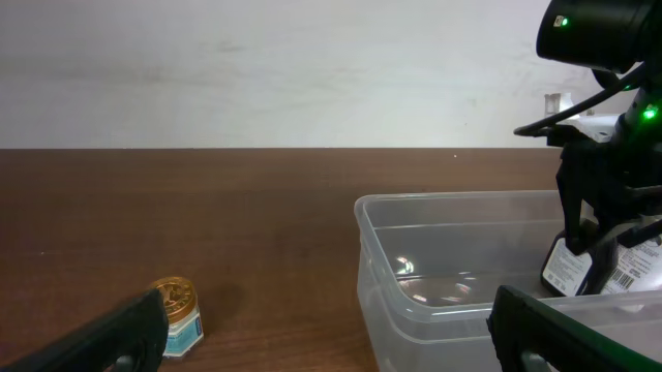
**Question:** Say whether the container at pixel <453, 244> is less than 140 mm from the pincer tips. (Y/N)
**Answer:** N.

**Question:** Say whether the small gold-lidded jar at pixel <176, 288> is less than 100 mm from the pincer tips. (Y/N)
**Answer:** N.

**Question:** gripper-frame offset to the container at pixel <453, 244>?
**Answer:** 120 mm right; 125 mm down; 202 mm forward.

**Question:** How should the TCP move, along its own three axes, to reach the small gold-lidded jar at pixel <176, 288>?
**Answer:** 116 mm left; 106 mm down; 119 mm forward.

